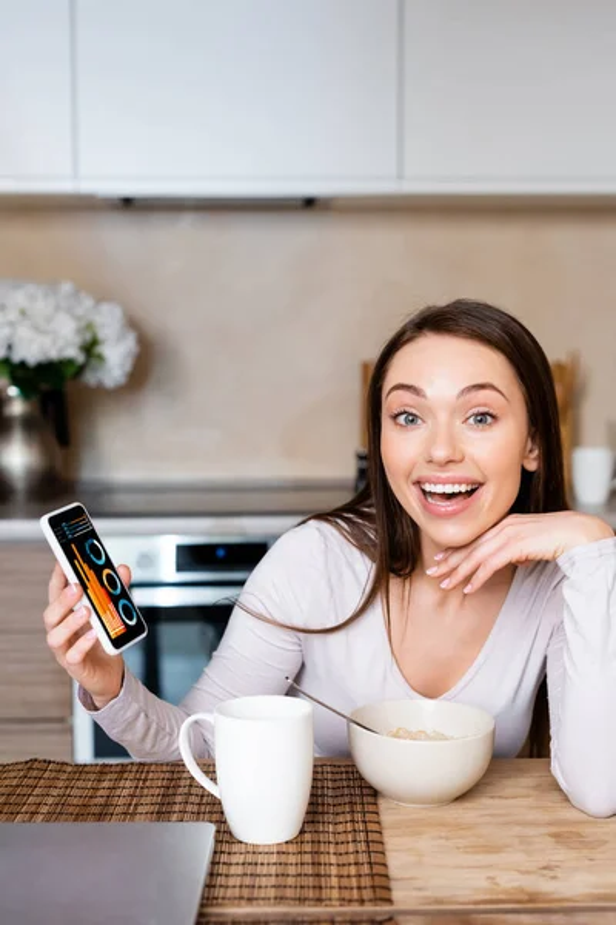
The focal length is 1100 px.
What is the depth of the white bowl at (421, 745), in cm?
96.8
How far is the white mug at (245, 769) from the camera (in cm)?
88.9
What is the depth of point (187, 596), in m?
2.23
